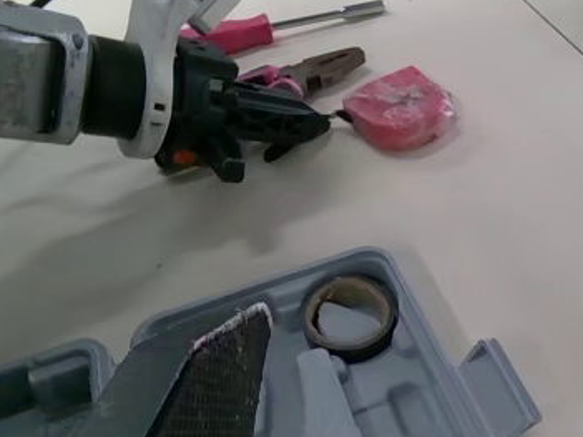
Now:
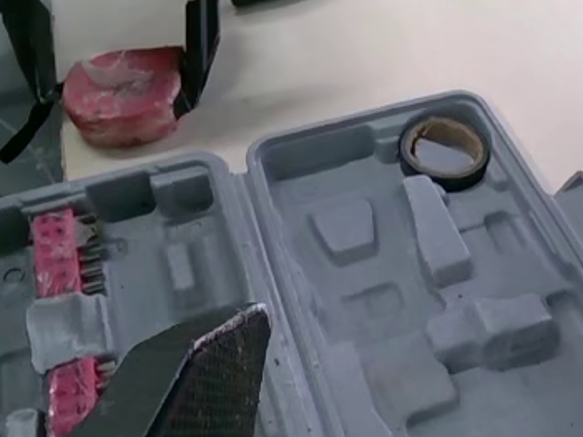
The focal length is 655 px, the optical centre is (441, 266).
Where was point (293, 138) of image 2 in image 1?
[185, 315]
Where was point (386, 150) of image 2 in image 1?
[287, 318]
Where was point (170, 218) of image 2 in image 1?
[51, 413]
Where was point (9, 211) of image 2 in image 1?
out of view
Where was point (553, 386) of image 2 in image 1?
out of view
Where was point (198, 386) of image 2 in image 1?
on the gripper
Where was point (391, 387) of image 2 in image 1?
out of view
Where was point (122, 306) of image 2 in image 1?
out of view
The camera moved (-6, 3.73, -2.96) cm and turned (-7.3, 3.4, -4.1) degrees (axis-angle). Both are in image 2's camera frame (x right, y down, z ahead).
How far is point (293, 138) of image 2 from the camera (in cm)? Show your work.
Match in image 1: (185, 315)
Lens distortion: small
With the camera's turn undone = (185, 315) rotated by (7.3, -3.4, 4.1) degrees = (139, 211)
Shift in x = 139 - 293 = -154 px
Pixels from centre = 139 - 441 = -302 px
Depth = (focal length · move right - pixels from centre · move ahead) / shift = (655 · (-6) - (-302) · (-2.96)) / (-154) = (-3930 - 893.92) / (-154) = -4823.92 / (-154) = 31.3 cm
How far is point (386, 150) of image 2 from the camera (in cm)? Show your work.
Match in image 1: (287, 318)
Lens distortion: small
With the camera's turn undone = (287, 318) rotated by (7.3, -3.4, 4.1) degrees = (245, 222)
Shift in x = 245 - 386 = -141 px
Pixels from centre = 245 - 441 = -196 px
Depth = (focal length · move right - pixels from centre · move ahead) / shift = (655 · (-6) - (-196) · (-2.96)) / (-141) = (-3930 - 580.16) / (-141) = -4510.16 / (-141) = 32.0 cm
